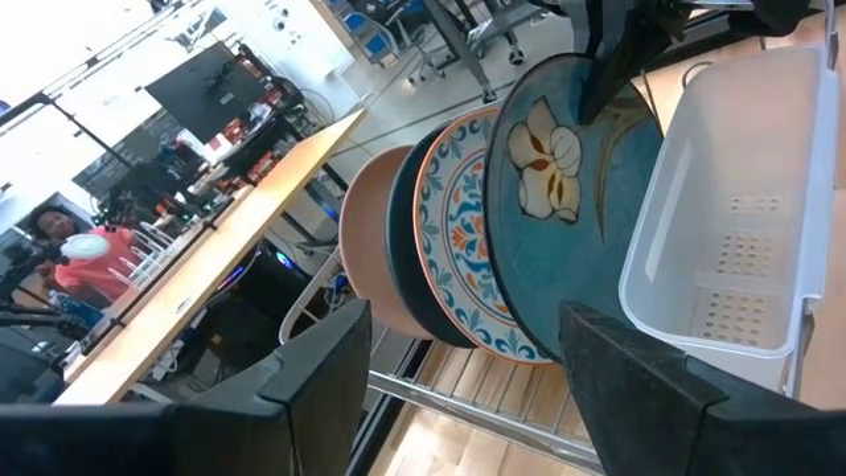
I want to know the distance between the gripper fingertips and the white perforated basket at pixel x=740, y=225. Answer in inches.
10.6
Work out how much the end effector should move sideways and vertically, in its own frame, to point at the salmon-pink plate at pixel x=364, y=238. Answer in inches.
left by 2.6 and down by 2.8
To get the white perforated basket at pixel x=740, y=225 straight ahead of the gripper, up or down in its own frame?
down
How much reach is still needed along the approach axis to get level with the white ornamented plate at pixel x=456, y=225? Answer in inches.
7.9
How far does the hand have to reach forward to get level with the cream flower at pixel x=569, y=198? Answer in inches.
7.1
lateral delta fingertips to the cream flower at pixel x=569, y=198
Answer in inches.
right by 3.3
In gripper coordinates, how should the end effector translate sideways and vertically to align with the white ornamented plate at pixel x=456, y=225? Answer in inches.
right by 0.4 and down by 1.5
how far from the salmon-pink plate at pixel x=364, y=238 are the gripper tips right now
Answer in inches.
10.9
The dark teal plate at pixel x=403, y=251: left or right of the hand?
left
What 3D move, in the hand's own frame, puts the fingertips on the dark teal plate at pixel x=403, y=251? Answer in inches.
left by 1.1, down by 2.2 and forward by 7.5
